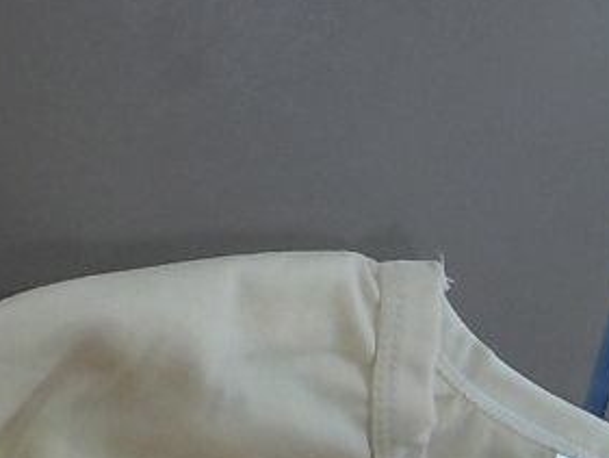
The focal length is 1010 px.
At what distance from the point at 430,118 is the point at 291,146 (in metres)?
0.050

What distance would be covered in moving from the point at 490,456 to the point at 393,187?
3.28 inches

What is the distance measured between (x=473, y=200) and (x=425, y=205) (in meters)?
0.019

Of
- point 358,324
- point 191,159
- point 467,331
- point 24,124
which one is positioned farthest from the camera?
point 467,331

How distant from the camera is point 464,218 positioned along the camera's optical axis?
30.2 cm

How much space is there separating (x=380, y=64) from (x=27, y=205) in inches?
4.36

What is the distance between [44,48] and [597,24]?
19.2 centimetres

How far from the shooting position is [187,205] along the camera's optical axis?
24.7 cm

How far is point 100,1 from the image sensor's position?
23.2 cm

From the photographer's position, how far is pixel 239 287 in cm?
25.1

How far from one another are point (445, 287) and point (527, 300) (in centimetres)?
3.7

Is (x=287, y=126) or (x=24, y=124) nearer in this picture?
(x=24, y=124)

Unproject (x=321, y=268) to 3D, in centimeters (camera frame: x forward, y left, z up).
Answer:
(26.6, -0.4, -1.0)

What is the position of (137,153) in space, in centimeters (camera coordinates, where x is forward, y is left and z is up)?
(23.9, 4.0, 1.8)

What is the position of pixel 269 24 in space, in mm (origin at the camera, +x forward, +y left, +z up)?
(261, 9, 53)

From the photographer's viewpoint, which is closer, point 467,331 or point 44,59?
point 44,59

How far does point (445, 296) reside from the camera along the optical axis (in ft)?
0.965

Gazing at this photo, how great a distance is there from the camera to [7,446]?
0.220m

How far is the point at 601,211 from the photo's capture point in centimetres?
33.7

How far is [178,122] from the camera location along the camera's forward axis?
245 mm

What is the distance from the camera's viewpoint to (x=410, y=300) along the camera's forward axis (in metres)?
0.281

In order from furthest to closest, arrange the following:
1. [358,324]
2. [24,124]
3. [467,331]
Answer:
[467,331] → [358,324] → [24,124]
